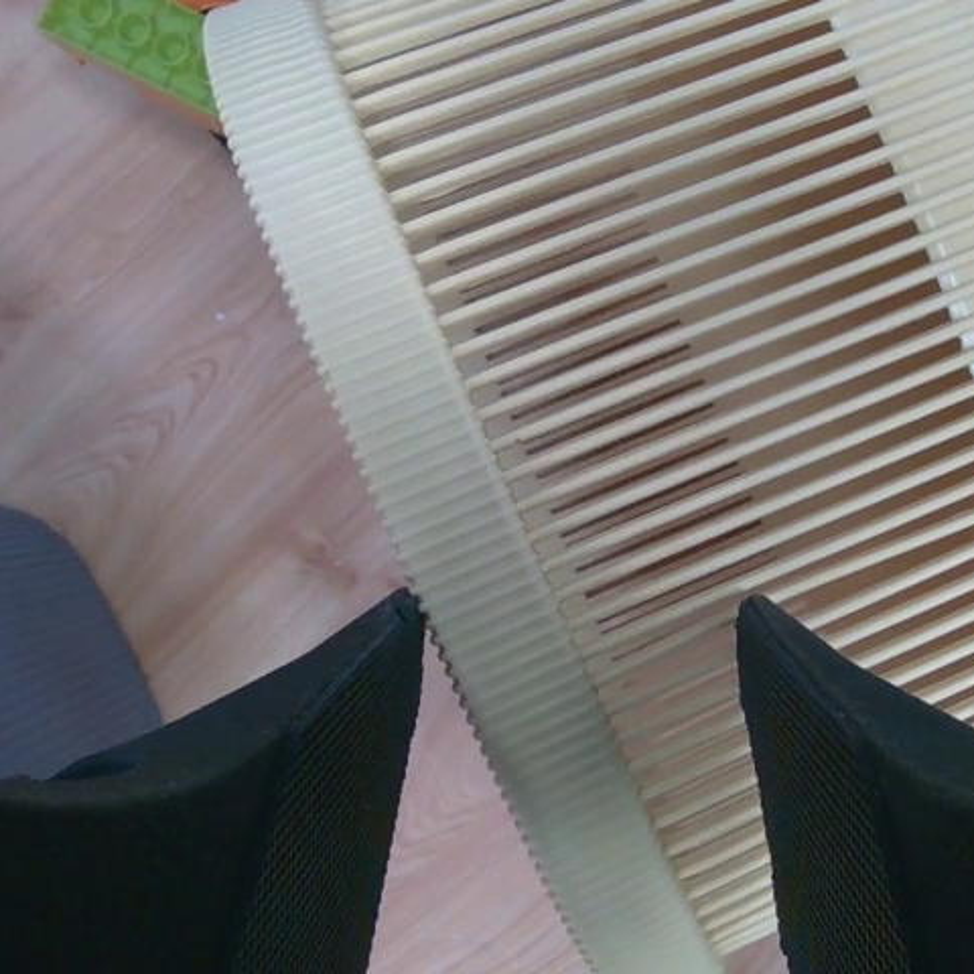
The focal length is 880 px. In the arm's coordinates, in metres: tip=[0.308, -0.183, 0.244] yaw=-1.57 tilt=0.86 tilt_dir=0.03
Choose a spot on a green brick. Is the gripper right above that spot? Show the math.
Green brick: pixel (126, 49)
Going straight down, the gripper lands at: (577, 605)
Offset right in the picture ~ -0.181 m
Offset up in the picture ~ 0.181 m
Picture right, in the arm's axes = (cos(yaw), sin(yaw)) = (cos(-1.57), sin(-1.57)) = (0.001, -1.000)
Picture up, in the arm's axes = (-sin(yaw), cos(yaw)) = (1.000, 0.001)
Move = offset right * picture right + offset up * picture up = -0.181 * (0.001, -1.000) + 0.181 * (1.000, 0.001) = (0.181, 0.181) m
New position = tip + move = (0.308, -0.183) + (0.181, 0.181) = (0.489, -0.002) m
Distance to move = sqrt(0.181**2 + 0.181**2) = 0.256 m
Lined up (within 0.02 m)? 0.256 >= 0.02, so no
